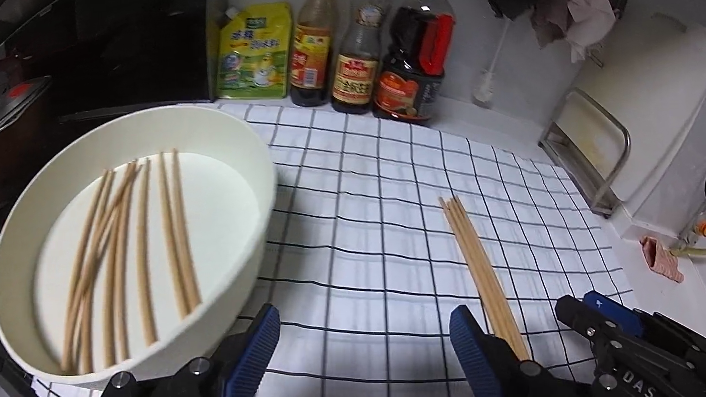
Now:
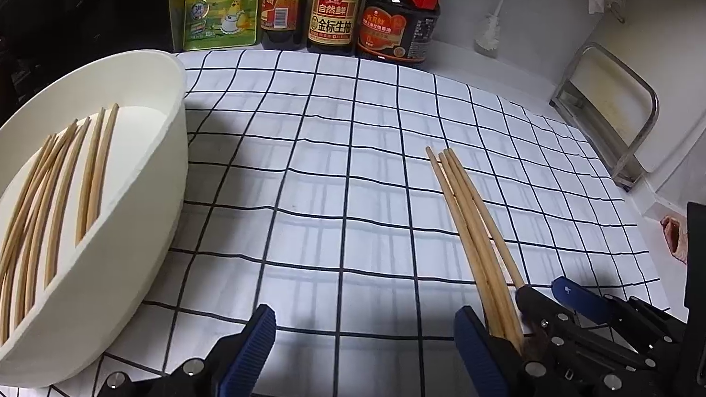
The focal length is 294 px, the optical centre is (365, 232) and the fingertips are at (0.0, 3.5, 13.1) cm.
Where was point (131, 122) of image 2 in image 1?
[197, 169]
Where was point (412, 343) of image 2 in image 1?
[437, 340]
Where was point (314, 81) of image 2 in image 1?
[344, 139]
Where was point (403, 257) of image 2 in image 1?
[426, 281]
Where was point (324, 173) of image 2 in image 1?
[364, 220]
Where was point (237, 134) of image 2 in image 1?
[290, 186]
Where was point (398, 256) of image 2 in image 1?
[422, 280]
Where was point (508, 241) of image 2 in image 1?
[500, 267]
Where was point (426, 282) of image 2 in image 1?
[443, 297]
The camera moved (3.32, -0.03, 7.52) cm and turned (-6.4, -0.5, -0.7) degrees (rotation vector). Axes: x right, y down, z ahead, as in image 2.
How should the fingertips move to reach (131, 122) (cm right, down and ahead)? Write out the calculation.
Same point in image 1: (197, 169)
Lens distortion: too large to triangulate
Depth ≈ 18.6 cm
Right of the camera ≈ -21.0 cm
Down from the camera ≈ -9.9 cm
From the fingertips = (right, down, depth) − fingertips = (-21.0, -9.9, 18.6) − (0.0, 3.5, 13.1) = (-21.0, -13.4, 5.5) cm
Between the fingers? no
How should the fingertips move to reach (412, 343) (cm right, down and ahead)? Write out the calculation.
Same point in image 1: (437, 340)
Lens distortion: too large to triangulate
Depth ≈ 15.7 cm
Right of the camera ≈ 2.7 cm
Down from the camera ≈ 6.3 cm
From the fingertips = (right, down, depth) − fingertips = (2.7, 6.3, 15.7) − (0.0, 3.5, 13.1) = (2.7, 2.8, 2.6) cm
Between the fingers? no
